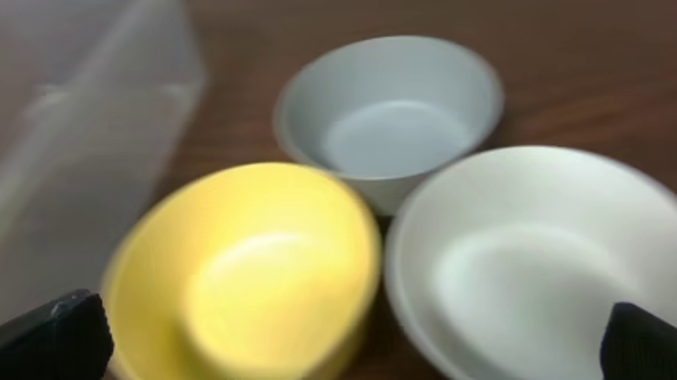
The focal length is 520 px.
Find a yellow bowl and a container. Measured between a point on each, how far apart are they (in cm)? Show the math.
Yellow bowl: at (241, 278), depth ≈ 27.0 cm
Container: at (538, 235), depth ≈ 25.1 cm
Offset across the image ≈ 15.0 cm
Depth offset = 27.0 - 25.1 = 1.9 cm
Total distance = √(offset across the image² + depth offset²) = √(15.0² + 1.9²) = 15.1 cm
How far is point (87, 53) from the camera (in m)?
0.407
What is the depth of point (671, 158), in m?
0.280
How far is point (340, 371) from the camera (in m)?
0.228
